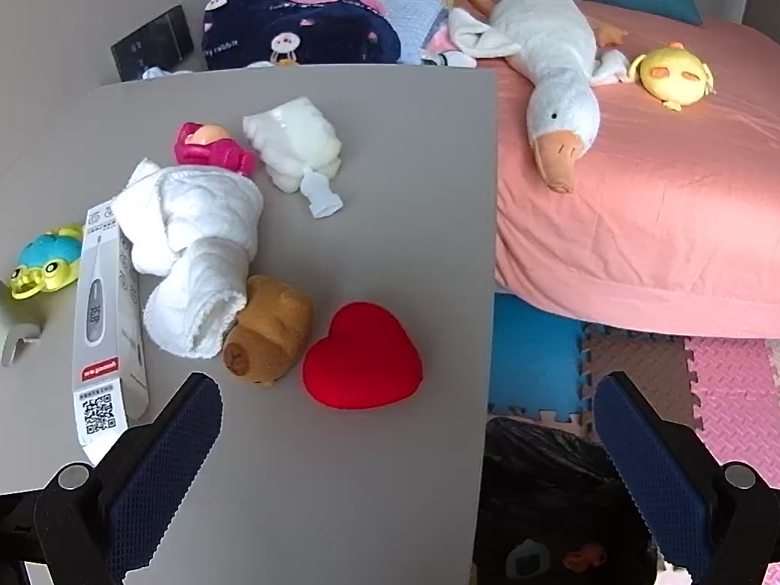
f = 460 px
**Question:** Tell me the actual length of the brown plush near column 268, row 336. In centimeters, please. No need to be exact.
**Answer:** 4 cm

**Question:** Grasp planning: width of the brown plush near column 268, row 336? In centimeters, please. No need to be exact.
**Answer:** 3 cm

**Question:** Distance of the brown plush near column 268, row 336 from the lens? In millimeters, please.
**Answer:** 175 mm

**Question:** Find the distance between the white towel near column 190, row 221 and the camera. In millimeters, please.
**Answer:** 195 mm

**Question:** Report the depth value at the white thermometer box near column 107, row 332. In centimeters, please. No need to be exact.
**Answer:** 18 cm

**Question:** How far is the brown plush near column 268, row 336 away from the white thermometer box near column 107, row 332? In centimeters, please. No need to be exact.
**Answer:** 8 cm

